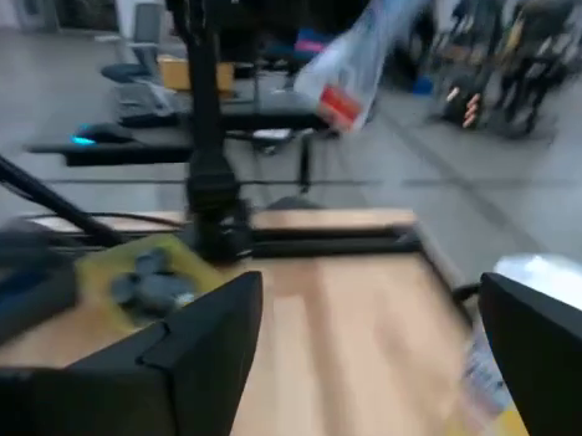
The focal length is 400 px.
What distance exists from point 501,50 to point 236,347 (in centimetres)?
529.1

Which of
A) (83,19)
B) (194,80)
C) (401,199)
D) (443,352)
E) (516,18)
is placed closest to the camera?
(443,352)

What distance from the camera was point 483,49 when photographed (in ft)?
15.38

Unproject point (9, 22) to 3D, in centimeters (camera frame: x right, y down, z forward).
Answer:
(-351.7, -245.6, 544.9)

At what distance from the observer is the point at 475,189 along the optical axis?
3256 millimetres

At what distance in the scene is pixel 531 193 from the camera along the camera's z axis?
3.21m

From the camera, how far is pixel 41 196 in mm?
623

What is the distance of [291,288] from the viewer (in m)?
0.64

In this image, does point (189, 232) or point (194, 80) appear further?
point (189, 232)

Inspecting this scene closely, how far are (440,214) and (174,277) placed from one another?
258.3 cm

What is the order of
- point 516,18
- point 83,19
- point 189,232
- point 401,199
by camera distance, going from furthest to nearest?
point 83,19 > point 516,18 > point 401,199 > point 189,232

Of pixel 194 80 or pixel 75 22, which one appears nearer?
pixel 194 80

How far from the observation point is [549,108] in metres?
4.78

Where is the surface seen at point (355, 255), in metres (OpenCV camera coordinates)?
(0.117, 0.068, 0.725)

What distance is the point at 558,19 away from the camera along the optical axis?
158.47 inches

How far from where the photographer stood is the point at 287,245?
725mm

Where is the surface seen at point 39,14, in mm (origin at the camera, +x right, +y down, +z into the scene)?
(-3142, -2564, 5401)

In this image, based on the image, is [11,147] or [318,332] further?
[11,147]

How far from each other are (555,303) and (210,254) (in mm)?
629

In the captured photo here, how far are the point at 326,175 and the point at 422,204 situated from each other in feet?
2.75

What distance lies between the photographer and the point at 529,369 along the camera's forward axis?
0.08m

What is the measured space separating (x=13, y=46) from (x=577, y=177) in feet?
22.59

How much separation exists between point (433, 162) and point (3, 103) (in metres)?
3.99
